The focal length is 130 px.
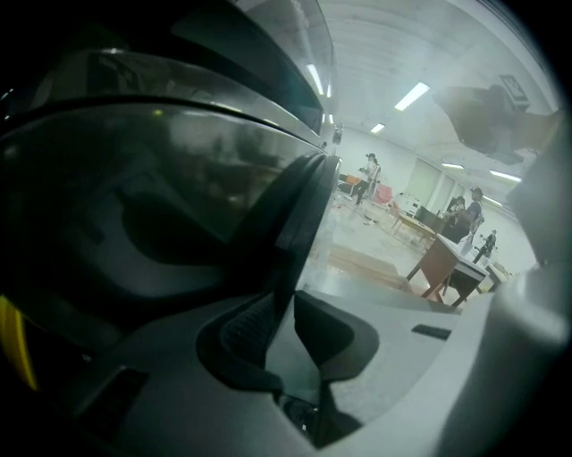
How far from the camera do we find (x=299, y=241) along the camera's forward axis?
11.4 centimetres

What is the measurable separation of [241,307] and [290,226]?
0.074 meters

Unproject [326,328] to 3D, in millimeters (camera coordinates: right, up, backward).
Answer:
(25, -62, -68)

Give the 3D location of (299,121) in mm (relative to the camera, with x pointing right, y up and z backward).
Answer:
(11, 77, -84)

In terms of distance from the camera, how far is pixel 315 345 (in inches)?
2.92

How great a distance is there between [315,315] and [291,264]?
1.74 inches

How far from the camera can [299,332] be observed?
8.8 cm

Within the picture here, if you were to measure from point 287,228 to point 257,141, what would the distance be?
73mm

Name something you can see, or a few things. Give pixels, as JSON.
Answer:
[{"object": "round glass door", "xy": [180, 195]}]

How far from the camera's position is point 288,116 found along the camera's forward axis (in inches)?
2.71

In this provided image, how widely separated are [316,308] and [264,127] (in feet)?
0.355

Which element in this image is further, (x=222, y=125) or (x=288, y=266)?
(x=288, y=266)

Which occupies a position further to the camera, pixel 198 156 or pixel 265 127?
pixel 265 127

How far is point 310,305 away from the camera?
0.079 metres

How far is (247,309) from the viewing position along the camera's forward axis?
6.8 cm

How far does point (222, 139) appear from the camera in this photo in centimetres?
4.6

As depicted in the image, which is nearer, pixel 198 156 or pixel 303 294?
pixel 198 156

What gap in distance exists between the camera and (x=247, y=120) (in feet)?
0.163
